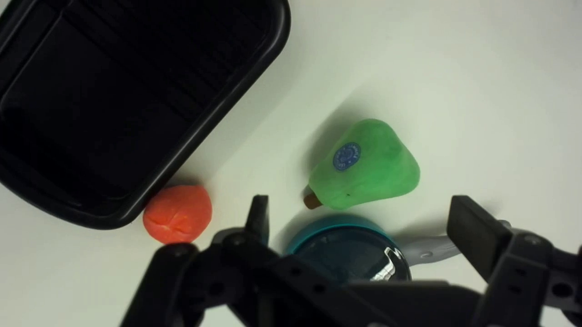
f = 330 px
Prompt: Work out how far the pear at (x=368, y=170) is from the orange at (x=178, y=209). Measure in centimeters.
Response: They're about 14.4 cm apart.

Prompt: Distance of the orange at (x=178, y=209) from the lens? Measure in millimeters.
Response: I'd say 252 mm.

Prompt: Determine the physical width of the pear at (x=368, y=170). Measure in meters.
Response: Roughly 0.079 m.

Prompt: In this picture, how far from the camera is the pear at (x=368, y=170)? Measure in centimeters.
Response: Maybe 23.5 cm.

